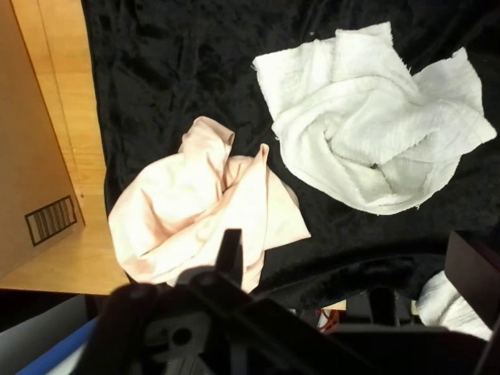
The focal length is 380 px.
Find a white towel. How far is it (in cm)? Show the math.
Location: (371, 130)
Edges: (280, 150), (481, 84)
Apparent span = sqrt((481 - 280)**2 + (150 - 84)**2) = 212 px
True span ~ 20.8 cm
Distance from the camera = focal length * true span / apparent span = 380 * 20.8 / 212 = 37.3 cm
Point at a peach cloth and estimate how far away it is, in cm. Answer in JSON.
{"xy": [189, 209], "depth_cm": 39.9}
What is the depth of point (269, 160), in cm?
43.4
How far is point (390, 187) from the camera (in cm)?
39.7
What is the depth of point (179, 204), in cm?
39.8
